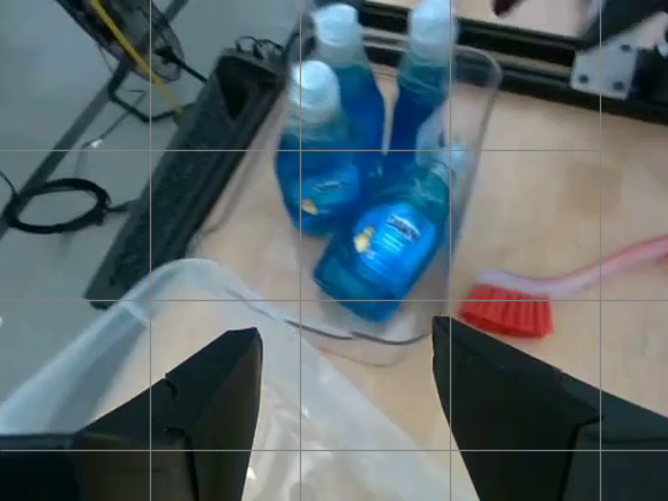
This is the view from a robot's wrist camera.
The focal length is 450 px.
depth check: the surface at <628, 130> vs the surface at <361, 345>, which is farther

In this photo, of the surface at <628, 130> and the surface at <361, 345>, the more distant one is the surface at <628, 130>.

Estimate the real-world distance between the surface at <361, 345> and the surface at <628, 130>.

The segment joining the surface at <361, 345> and the surface at <628, 130> has a length of 33 cm.

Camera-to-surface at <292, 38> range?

In camera coordinates, the surface at <292, 38> has a depth of 51 cm.

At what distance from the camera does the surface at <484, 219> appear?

The surface at <484, 219> lies at roughly 42 cm from the camera.

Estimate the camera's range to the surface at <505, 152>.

The surface at <505, 152> has a depth from the camera of 45 cm.

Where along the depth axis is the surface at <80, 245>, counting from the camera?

Relative to the camera, the surface at <80, 245> sits at a depth of 140 cm.

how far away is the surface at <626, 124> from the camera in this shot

The distance between the lens and the surface at <626, 124> is 45 cm.

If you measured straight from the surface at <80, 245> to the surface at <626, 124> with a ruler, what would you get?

The surface at <626, 124> lies at a distance from the surface at <80, 245> of about 146 cm.

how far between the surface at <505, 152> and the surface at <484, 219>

Going straight from the surface at <505, 152> to the surface at <484, 219> covers 8 cm.

